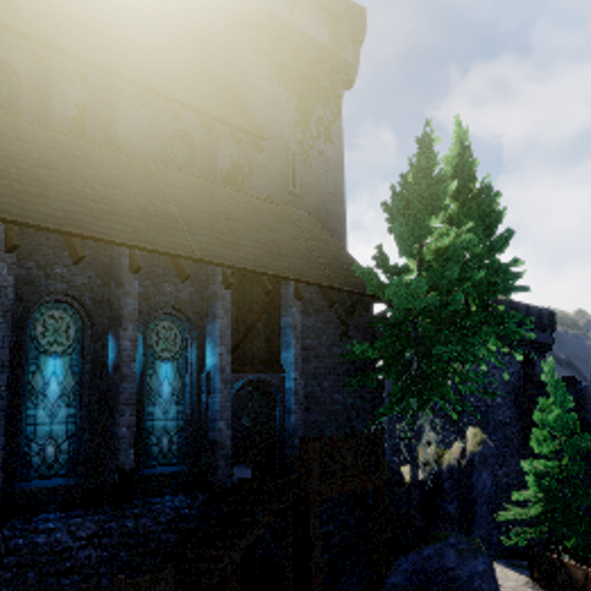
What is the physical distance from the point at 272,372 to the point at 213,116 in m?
9.15

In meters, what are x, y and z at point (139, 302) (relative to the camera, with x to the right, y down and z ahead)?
(-3.61, 0.12, 18.76)

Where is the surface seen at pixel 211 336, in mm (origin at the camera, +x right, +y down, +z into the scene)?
(-2047, 1046, 20191)

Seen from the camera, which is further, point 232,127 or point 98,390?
point 232,127

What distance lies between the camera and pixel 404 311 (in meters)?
22.2

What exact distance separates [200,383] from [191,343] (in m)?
1.10

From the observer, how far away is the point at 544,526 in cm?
3369

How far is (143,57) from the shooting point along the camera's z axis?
2457 centimetres

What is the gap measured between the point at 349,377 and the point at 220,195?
22.8 feet

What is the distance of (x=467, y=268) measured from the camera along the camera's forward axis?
74.0ft

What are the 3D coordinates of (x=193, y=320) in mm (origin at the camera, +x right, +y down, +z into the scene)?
(-2493, 613, 20017)

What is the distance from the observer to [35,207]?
16731mm

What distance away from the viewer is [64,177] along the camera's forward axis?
18.2 m

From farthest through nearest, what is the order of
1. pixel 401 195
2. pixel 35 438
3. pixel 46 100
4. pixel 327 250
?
1. pixel 327 250
2. pixel 401 195
3. pixel 46 100
4. pixel 35 438

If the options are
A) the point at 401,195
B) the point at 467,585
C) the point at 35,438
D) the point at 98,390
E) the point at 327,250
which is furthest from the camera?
the point at 327,250

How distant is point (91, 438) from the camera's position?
17217 mm

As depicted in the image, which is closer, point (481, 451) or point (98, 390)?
point (98, 390)

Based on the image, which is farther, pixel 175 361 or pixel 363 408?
pixel 363 408

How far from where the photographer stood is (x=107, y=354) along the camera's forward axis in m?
17.9

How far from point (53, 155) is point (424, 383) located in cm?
1211

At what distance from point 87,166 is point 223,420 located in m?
7.28

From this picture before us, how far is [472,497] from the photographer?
1005 inches

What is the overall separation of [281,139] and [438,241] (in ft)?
27.3
